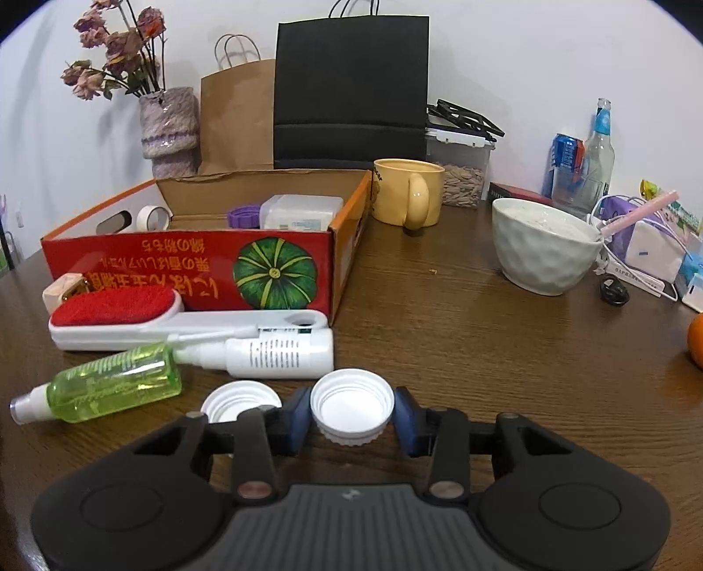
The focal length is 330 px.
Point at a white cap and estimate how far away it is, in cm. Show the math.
Position in the image: (352, 406)
Endpoints: (352, 368), (352, 446)
Apparent size = 446 − 368 = 78 px
Real size ≈ 3.3 cm
Distance from the camera = focal length × real size ÷ apparent size = 330 × 3.3 ÷ 78 = 14.0 cm
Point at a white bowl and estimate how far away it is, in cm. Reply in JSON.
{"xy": [544, 250], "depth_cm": 23.6}
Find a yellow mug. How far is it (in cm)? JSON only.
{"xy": [409, 193], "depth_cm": 34.6}
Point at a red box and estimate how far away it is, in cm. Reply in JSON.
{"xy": [198, 263], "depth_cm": 20.7}
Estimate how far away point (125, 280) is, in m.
0.227
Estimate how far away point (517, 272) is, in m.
0.272
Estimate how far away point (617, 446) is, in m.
0.137
